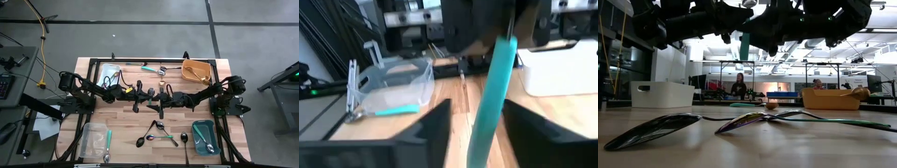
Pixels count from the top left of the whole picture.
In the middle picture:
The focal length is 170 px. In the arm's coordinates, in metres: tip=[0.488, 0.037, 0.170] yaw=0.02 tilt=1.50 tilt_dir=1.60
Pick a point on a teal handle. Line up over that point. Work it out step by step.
Teal handle: pixel (493, 91)
Where the gripper would land: (479, 103)
Gap right in the image ≈ 0.006 m
Gap up in the image ≈ -0.027 m (as if seen from straight overhead; perspective puts the point's pixel above the landing spot)
Image right, in the arm's axes = (cos(yaw), sin(yaw)) = (cos(0.02), sin(0.02)) = (1.000, 0.020)
Image up, in the arm's axes = (-sin(yaw), cos(yaw)) = (-0.020, 1.000)
Move = gap right × image right + gap up × image up = 0.006 × (1.000, 0.020) + (-0.027) × (-0.020, 1.000) = (0.007, -0.027) m
Target = tip + move = (0.488, 0.037) + (0.007, -0.027) = (0.495, 0.010) m
Distance to move = √(0.007² + (-0.027)²) = 0.028 m
Lined up already (within 0.02 m)? 0.028 ≥ 0.02, so no
